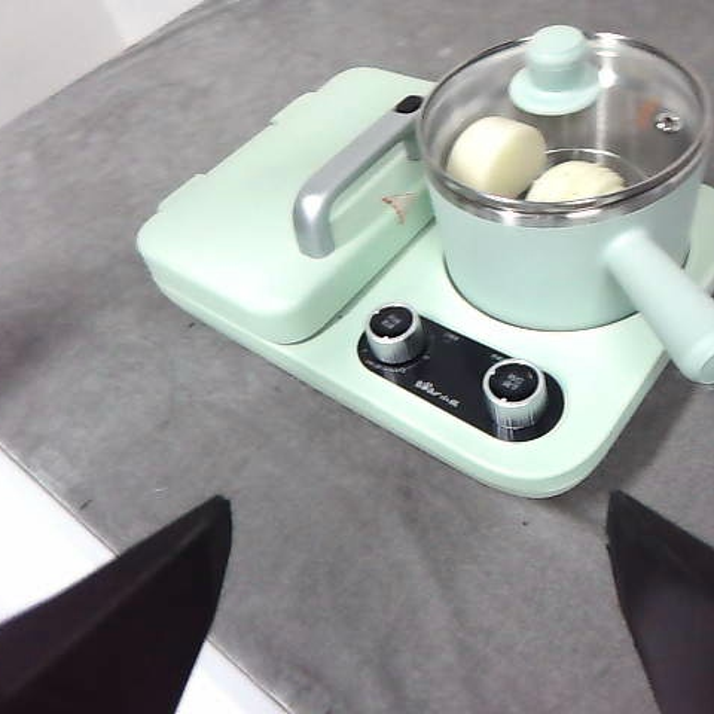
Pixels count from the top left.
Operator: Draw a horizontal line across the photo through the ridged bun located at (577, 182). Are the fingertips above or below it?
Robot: below
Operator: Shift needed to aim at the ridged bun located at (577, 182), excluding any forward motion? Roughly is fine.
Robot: 9 centimetres to the right, 3 centimetres up
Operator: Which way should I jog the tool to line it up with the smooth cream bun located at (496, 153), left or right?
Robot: right
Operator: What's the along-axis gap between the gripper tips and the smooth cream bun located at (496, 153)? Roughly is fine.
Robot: 31 centimetres
